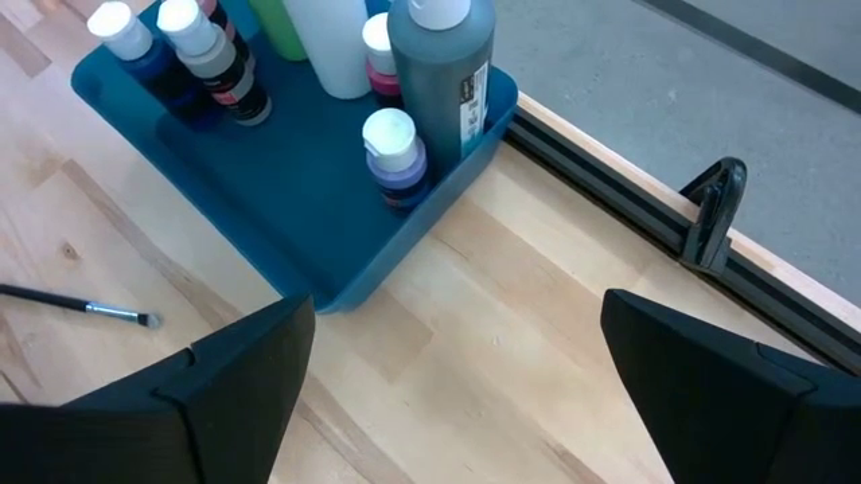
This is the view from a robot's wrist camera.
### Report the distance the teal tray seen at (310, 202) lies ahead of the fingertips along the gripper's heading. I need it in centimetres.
roughly 21.8 centimetres

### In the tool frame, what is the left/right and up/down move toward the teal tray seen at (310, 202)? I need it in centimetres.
9.8 centimetres left and 3.3 centimetres down

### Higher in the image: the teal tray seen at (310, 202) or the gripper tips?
the teal tray seen at (310, 202)

